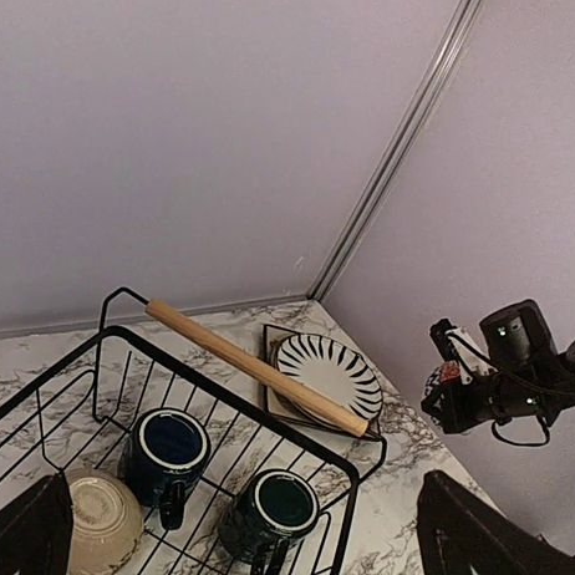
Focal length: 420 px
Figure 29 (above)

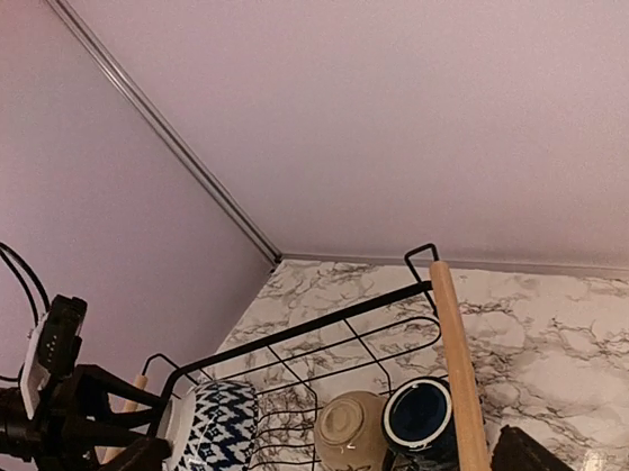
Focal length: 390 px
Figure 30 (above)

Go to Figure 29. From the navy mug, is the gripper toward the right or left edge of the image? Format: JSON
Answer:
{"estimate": "right"}
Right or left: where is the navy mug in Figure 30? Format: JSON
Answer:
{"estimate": "right"}
